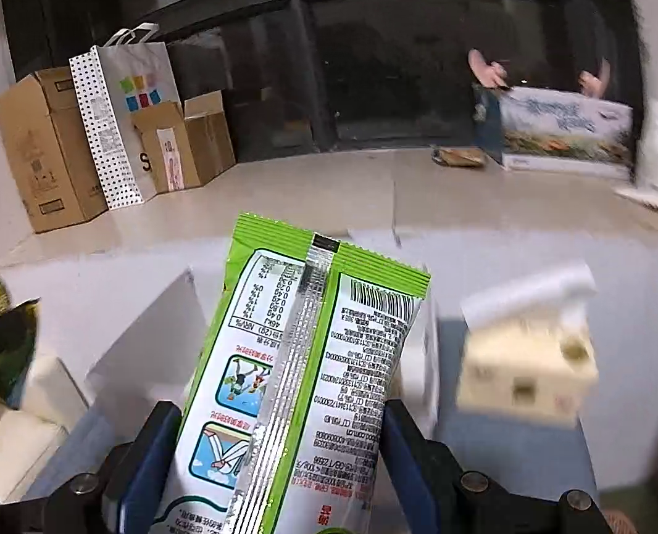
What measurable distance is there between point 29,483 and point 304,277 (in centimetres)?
89.0

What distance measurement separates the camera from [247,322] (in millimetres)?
120

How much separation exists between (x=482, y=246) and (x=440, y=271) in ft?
0.20

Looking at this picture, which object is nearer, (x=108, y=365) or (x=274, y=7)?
(x=108, y=365)

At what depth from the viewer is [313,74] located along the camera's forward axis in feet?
2.83

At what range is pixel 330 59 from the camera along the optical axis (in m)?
0.86

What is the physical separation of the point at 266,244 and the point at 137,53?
919mm

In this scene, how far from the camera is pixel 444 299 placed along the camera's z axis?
1.555 feet

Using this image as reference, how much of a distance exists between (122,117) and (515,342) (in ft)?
2.77

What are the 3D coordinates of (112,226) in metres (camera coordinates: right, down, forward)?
(-0.426, -0.091, 0.665)

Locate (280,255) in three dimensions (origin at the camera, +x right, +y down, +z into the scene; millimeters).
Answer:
(-18, -4, 139)

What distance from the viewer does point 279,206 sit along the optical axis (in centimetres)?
58.1

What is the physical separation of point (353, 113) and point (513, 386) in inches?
31.27

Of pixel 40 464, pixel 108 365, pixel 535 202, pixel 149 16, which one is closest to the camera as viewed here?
pixel 108 365

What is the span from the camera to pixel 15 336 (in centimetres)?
15.0

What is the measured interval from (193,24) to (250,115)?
0.31m

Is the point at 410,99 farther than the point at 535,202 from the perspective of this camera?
Yes

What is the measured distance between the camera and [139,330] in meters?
0.35

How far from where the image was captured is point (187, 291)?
439 millimetres

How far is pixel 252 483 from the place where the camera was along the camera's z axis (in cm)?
9.1

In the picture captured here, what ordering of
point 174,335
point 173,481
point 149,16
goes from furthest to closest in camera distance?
point 149,16
point 174,335
point 173,481

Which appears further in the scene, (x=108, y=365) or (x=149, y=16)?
(x=149, y=16)

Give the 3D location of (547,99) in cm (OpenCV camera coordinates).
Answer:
(41.5, -32.0, 57.5)
